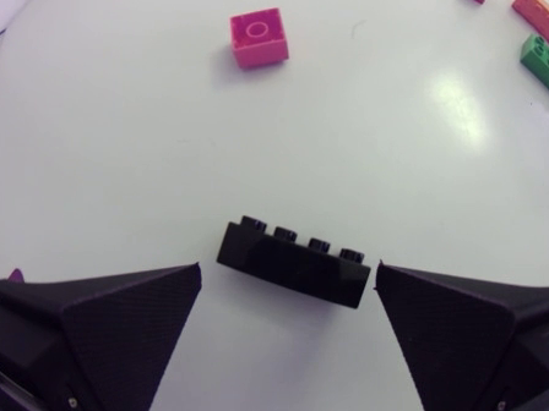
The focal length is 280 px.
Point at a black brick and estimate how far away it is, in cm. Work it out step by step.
Location: (293, 262)
Endpoints: (223, 238), (366, 284)
Size in pixels = sqrt((366 - 223)**2 + (284 - 238)**2) = 150 px
Actual size ~ 6.3 cm
Distance from the camera = focal length * actual size / size in pixels = 280 * 6.3 / 150 = 11.8 cm
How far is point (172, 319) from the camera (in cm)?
8.4
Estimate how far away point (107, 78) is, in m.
0.176
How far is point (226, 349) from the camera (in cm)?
13.7
